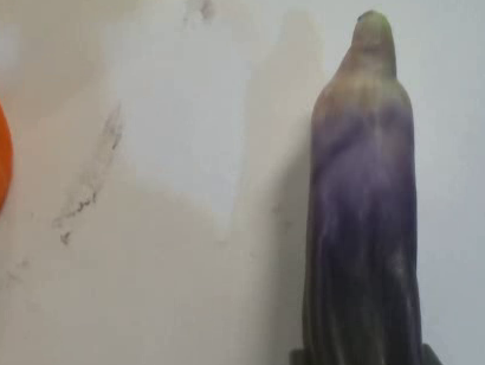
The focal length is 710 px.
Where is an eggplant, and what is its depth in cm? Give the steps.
Location: (363, 339)
Edge pixels: (306, 263), (415, 255)
Apparent span = √((415 - 306)² + (263 - 255)²) = 109 px
True span ≈ 2.6 cm
Distance = focal length × true span / apparent span = 710 × 2.6 / 109 = 16.9 cm
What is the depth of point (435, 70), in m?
0.26
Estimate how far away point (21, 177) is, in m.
0.24
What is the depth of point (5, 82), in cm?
24.7
